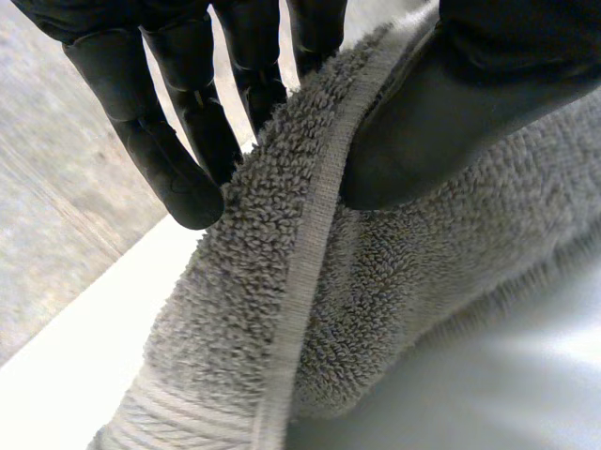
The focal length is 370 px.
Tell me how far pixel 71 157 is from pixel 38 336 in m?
0.284

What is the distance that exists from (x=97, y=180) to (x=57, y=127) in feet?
0.325

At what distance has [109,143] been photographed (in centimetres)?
62.8

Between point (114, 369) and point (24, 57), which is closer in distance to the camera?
point (114, 369)

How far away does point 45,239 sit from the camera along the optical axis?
1.882ft

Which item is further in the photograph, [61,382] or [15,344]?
[15,344]

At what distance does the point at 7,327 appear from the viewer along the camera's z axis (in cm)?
54.5

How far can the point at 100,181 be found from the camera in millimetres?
620

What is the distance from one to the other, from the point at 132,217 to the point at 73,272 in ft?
0.421

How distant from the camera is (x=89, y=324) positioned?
50.9 centimetres

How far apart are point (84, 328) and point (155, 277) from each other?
4.66 inches

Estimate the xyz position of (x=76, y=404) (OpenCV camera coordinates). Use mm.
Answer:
(-243, 192, 395)

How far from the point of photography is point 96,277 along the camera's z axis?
0.615 m

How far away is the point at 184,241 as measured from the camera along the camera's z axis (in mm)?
564

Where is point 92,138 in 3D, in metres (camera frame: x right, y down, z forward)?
(-0.350, -0.151, 0.612)

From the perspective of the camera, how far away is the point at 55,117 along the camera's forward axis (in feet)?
1.907

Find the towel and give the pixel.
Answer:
(310, 310)

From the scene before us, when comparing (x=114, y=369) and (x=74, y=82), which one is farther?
(x=74, y=82)
